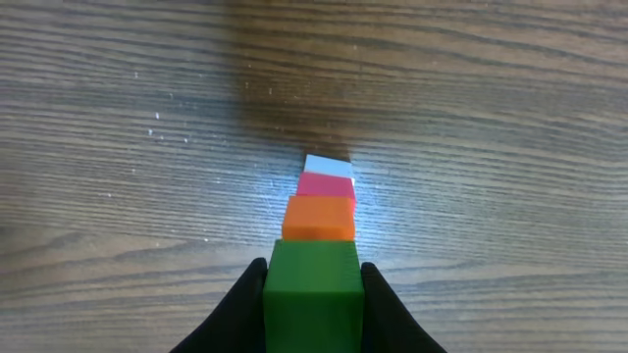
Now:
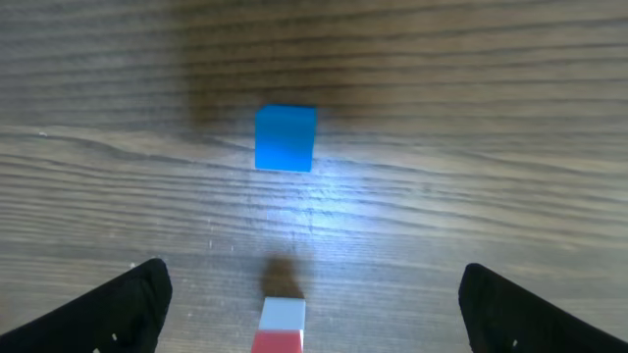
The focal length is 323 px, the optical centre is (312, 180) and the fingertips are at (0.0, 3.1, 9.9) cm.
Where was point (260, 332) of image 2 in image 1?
[307, 173]
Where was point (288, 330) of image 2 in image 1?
[339, 176]
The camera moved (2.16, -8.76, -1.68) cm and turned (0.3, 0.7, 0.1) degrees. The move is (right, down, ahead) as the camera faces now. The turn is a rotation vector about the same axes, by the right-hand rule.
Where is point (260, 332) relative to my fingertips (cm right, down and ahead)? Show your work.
Match in image 1: (307, 173)
Lens distortion: small
Without the rotation = (307, 173) rotated by (-0.3, -0.7, -0.1) degrees = (303, 175)
Disparity in y = 175 - 332 = -157 px
Pixels from centre = 175 - 180 = -5 px
Depth = (focal length * move down - pixels from centre * move ahead) / disparity = (323 * (-8.76) - (-5) * (-1.68)) / (-157) = (-2829.48 - 8.4) / (-157) = -2837.88 / (-157) = 18.1 cm
Right of the camera = (x - centre x) * depth / focal length = (260 - 312) * 18.1 / 323 = -2.9 cm
Down from the camera = (y - centre y) * depth / focal length = (332 - 180) * 18.1 / 323 = 8.5 cm
From the fingertips = (right, down, depth) - fingertips = (-2.9, 8.5, 18.1) - (0.0, 3.1, 9.9) = (-2.9, 5.4, 8.2) cm
Would closing now pinch that exact spot? no
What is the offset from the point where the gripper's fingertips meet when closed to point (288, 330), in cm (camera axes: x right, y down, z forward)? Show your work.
Match in image 1: (339, 176)
Lens distortion: small
Without the rotation = (339, 176) rotated by (-0.3, -0.7, -0.1) degrees = (335, 178)
Disparity in y = 178 - 330 = -152 px
Pixels from centre = 178 - 180 = -2 px
Depth = (focal length * move down - pixels from centre * move ahead) / disparity = (323 * (-8.76) - (-2) * (-1.68)) / (-152) = (-2829.48 - 3.36) / (-152) = -2832.84 / (-152) = 18.6 cm
Right of the camera ~ -1.4 cm
Down from the camera ~ 8.8 cm
From the fingertips = (right, down, depth) - fingertips = (-1.4, 8.8, 18.6) - (0.0, 3.1, 9.9) = (-1.4, 5.7, 8.7) cm
Would closing now pinch that exact spot? no
